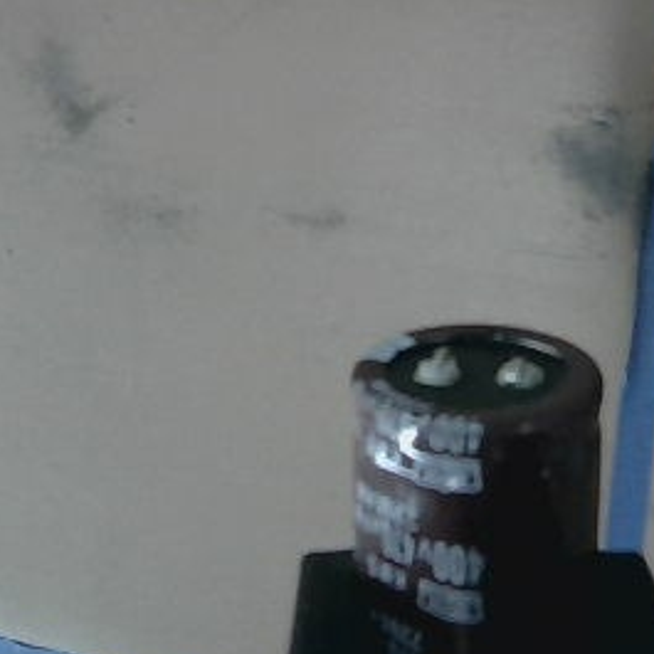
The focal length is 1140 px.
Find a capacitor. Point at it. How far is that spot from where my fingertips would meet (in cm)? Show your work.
Where the fingertips would meet: pixel (470, 623), depth: about 16.0 cm
Capacitor: pixel (477, 455), depth: about 12.8 cm
Ahead = object depth - fingertip depth = 12.8 - 16.0 = -3.2 cm
Right of the fingertips: about -0.2 cm
Down from the fingertips: about -3.1 cm
Total distance = sqrt(ahead^2 + right^2 + down^2) = sqrt((-3.2)^2 + (-0.2)^2 + (-3.1)^2) = 4.5 cm
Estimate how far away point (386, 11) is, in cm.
29.0
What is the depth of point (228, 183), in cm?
31.4
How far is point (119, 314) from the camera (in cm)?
33.4
